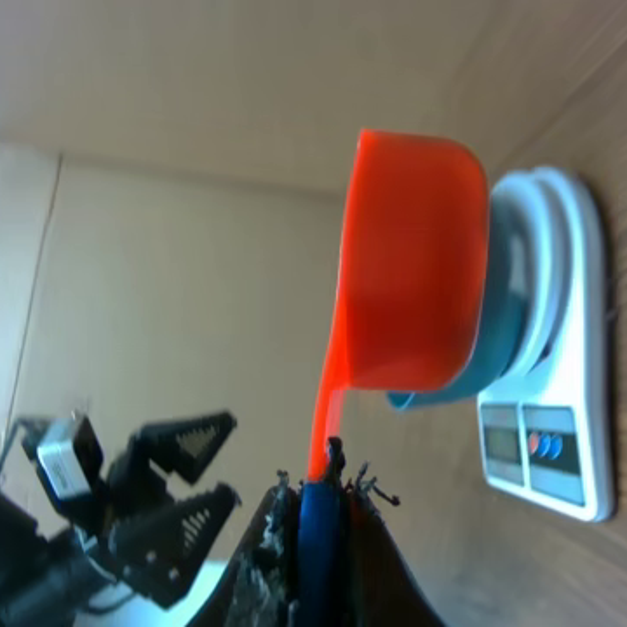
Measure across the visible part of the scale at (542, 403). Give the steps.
True span ≈ 21.5 cm
Edges: (536, 169), (547, 507)
Apparent span = √((547 − 536)² + (507 − 169)²) = 338 px
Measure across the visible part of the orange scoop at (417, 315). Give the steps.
True span ≈ 3.0 cm
Edges: (336, 303), (476, 324)
Apparent span = √((476 − 336)² + (324 − 303)²) = 142 px
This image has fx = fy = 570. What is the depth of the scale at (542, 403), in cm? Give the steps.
Distance = focal length × true span / apparent span = 570 × 21.5 / 338 = 36.3 cm
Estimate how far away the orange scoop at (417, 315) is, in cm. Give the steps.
Distance = focal length × true span / apparent span = 570 × 3.0 / 142 = 12.0 cm
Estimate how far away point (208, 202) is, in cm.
112.5
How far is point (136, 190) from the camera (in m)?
1.110
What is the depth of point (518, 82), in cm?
49.7
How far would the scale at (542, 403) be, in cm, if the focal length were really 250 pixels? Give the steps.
Distance = focal length × true span / apparent span = 250 × 21.5 / 338 = 15.9 cm
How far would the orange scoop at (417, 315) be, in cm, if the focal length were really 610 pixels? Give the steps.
Distance = focal length × true span / apparent span = 610 × 3.0 / 142 = 12.9 cm
